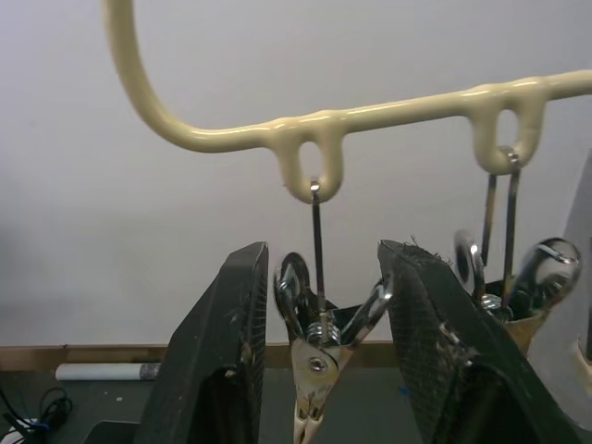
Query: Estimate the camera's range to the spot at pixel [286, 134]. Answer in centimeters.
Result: Roughly 9.7 centimeters from the viewpoint.
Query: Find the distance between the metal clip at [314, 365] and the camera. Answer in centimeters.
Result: Approximately 9.8 centimeters.
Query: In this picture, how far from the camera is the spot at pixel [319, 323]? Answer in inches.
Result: Maybe 3.7 inches.
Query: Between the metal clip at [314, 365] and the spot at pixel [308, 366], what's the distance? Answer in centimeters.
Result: 0.2 centimeters or so.
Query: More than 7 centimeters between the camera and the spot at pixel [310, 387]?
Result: yes
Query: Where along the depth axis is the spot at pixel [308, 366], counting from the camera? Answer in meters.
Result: The spot at pixel [308, 366] sits about 0.098 meters away.
